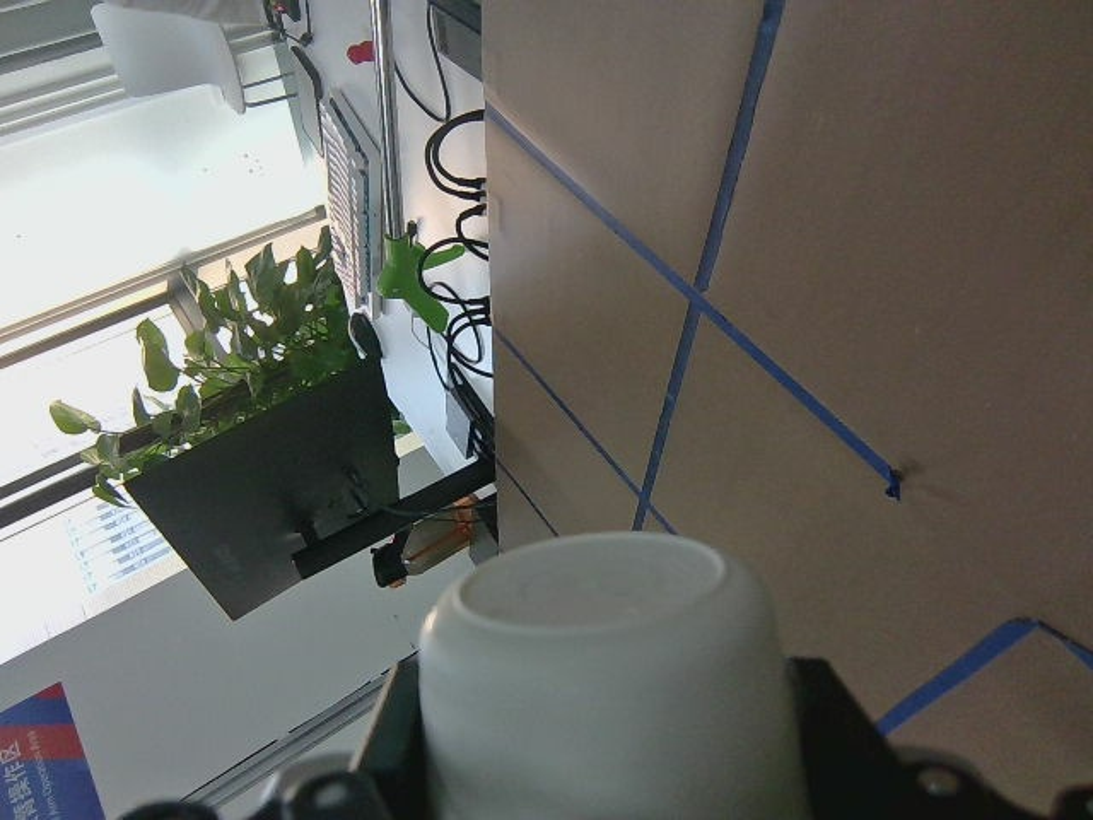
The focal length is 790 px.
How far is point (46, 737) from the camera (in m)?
2.212
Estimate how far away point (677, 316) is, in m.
0.508
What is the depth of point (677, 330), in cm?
51.5
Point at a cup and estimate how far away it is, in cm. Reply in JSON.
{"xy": [605, 675], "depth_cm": 10.4}
